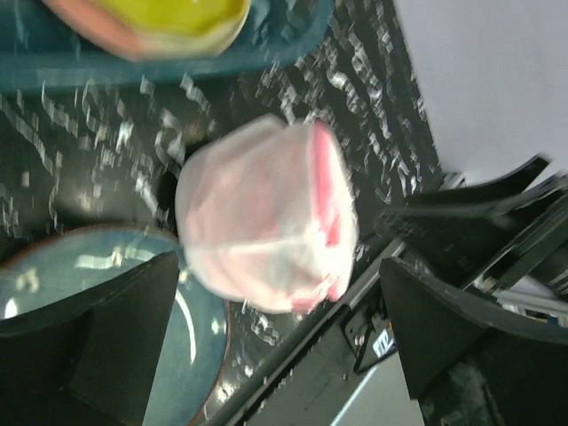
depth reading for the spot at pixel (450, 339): 88 millimetres
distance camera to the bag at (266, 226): 257 millimetres
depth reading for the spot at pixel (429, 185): 610 millimetres
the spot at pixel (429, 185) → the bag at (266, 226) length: 449 millimetres
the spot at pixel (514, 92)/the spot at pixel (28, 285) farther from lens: the spot at pixel (514, 92)
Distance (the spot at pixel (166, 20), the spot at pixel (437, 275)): 304 millimetres
